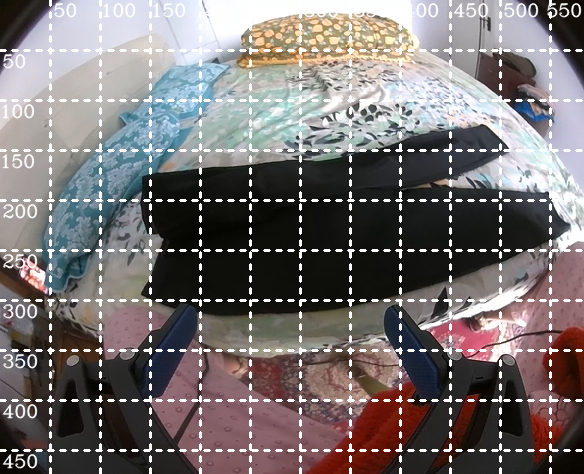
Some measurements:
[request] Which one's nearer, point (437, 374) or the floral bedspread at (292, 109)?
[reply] Point (437, 374).
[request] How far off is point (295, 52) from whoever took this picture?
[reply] 856 mm.
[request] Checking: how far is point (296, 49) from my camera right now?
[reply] 826 mm.
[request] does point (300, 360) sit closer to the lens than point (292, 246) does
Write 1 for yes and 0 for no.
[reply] 0
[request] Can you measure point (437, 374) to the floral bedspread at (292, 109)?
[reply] 739 mm.
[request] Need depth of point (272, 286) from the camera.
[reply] 317 mm.
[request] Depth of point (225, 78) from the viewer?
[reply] 1000 mm.
